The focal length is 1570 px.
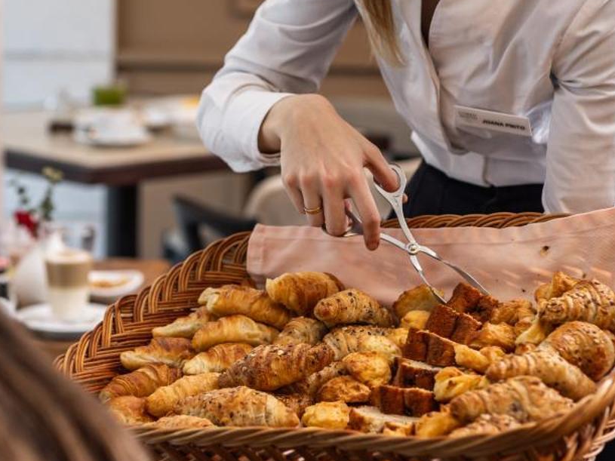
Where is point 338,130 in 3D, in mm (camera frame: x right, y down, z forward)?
(32, -107, 1687)

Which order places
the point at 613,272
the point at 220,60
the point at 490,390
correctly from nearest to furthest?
the point at 490,390, the point at 613,272, the point at 220,60

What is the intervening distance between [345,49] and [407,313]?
366 centimetres

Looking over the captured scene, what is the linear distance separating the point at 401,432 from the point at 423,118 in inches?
22.0

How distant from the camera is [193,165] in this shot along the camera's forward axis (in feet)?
13.5

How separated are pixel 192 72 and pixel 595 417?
4.16 m

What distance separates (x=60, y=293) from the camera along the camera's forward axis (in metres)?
2.63

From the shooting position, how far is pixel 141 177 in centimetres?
399

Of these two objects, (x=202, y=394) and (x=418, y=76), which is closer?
(x=202, y=394)

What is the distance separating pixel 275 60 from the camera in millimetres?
1957

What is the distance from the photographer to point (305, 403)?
152 cm

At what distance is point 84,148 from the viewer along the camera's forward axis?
4.14 metres

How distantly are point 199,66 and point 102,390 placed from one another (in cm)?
390

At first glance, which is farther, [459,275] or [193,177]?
[193,177]

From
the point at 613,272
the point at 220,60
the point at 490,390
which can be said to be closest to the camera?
the point at 490,390

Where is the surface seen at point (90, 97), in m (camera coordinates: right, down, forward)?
(-0.73, -0.45, 5.24)

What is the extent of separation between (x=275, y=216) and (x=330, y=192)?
208cm

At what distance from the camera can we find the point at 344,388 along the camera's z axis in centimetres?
151

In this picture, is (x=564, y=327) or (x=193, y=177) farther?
(x=193, y=177)

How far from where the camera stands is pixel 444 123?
6.07 feet

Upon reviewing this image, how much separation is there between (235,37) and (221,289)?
368cm

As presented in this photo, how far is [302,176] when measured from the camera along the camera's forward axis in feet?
5.49

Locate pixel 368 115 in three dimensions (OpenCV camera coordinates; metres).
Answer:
(0.18, -0.34, 4.65)
